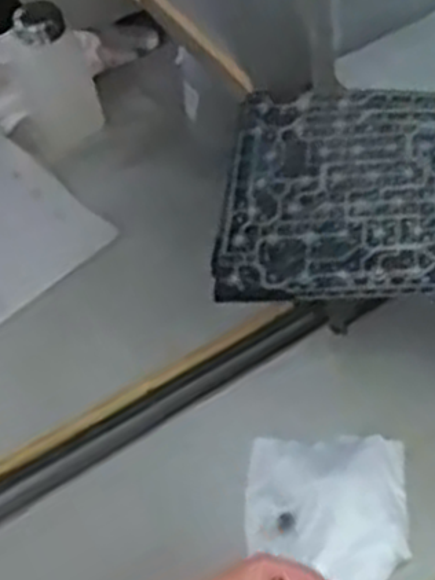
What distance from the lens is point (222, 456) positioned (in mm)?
787

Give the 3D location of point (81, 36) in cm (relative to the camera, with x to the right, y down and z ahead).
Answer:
(-13.3, -24.8, 106.0)

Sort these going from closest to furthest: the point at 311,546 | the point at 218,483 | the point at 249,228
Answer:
the point at 249,228
the point at 311,546
the point at 218,483

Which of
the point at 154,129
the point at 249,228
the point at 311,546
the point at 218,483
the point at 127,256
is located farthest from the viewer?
the point at 154,129

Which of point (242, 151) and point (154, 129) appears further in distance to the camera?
point (154, 129)

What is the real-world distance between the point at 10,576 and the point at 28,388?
12.7cm

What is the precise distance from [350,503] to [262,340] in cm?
17.3

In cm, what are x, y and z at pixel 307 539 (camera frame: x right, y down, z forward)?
(5.9, 15.9, 72.1)

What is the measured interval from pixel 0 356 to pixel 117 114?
292 millimetres

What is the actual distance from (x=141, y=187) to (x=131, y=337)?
18.4 cm

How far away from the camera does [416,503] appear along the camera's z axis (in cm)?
75.2

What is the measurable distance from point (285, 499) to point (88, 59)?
1.659 ft

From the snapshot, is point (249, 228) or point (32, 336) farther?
point (32, 336)

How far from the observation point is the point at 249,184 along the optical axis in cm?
61.5

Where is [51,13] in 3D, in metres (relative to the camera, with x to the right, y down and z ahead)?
(-0.143, -0.238, 0.931)

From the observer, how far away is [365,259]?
1.862 ft

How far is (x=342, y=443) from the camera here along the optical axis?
77.6cm

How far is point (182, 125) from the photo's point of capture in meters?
1.00

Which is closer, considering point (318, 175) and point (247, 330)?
point (318, 175)

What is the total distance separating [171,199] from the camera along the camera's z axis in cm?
92.8

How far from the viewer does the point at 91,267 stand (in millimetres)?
901

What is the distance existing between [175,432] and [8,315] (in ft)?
0.57

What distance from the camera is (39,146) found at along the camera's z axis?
1026 millimetres
